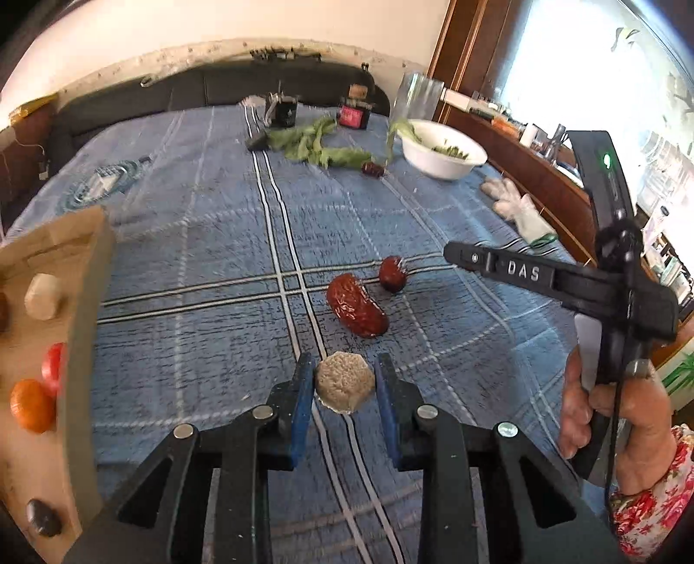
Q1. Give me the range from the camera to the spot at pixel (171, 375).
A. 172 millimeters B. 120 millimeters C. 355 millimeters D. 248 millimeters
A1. B.

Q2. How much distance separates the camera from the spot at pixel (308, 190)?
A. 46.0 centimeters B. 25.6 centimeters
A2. B.

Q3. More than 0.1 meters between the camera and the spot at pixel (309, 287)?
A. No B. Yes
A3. B.

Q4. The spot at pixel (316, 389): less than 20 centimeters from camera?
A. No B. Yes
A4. B.

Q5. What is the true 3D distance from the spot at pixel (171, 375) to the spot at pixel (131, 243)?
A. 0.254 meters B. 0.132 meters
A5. B.

